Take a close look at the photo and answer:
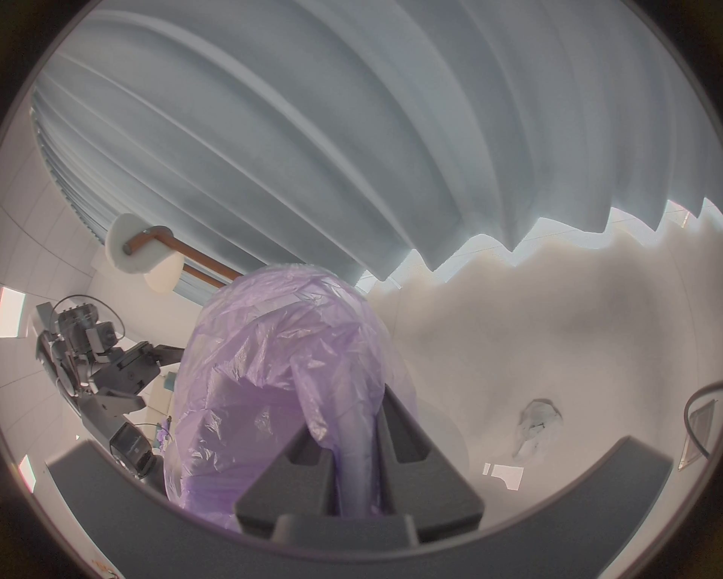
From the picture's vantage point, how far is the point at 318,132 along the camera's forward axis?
9.95 inches

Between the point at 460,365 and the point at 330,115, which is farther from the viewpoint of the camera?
the point at 460,365

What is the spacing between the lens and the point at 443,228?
0.438 m

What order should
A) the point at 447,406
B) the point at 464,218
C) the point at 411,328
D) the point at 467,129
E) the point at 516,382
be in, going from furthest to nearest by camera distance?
the point at 411,328 → the point at 464,218 → the point at 447,406 → the point at 516,382 → the point at 467,129

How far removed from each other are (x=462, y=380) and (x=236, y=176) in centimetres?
75.6

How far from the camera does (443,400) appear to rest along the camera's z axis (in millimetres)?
381

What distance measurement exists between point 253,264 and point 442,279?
2.535 feet

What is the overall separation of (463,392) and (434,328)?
0.176 m

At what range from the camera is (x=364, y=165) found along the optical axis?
0.306m

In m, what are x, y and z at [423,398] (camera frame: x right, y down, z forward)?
(0.149, 0.259, 0.418)

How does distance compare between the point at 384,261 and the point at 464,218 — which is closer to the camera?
the point at 464,218

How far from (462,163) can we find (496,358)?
15.90 inches

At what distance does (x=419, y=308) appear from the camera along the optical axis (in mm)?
546

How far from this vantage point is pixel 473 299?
0.443 meters

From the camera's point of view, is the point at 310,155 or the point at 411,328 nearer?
the point at 310,155

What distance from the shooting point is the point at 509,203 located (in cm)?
29.2

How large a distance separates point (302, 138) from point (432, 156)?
0.278 meters

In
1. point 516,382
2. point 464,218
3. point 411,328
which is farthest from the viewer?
point 411,328

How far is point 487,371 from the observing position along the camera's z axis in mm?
348

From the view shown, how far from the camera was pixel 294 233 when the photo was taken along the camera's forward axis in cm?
57.6

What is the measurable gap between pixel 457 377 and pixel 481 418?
0.104 m

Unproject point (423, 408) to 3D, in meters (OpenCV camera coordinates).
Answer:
(0.149, 0.278, 0.403)

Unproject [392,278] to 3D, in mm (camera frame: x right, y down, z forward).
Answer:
(112, -39, 678)
